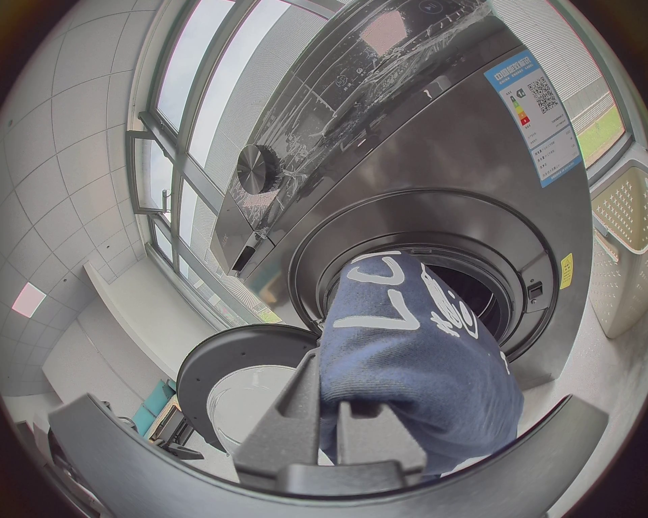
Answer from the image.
Prompt: In this picture, how far from the camera is the spot at pixel 204,380?
(1) 275 millimetres
(2) 527 millimetres
(3) 1008 millimetres
Response: (1)

Prompt: Camera distance of the spot at pixel 314,198?
(1) 334 millimetres
(2) 186 millimetres
Response: (2)

Prompt: Compare the depth of the spot at pixel 315,141 and the spot at pixel 186,141; which is closer to the camera?
(1) the spot at pixel 186,141
(2) the spot at pixel 315,141
Response: (2)

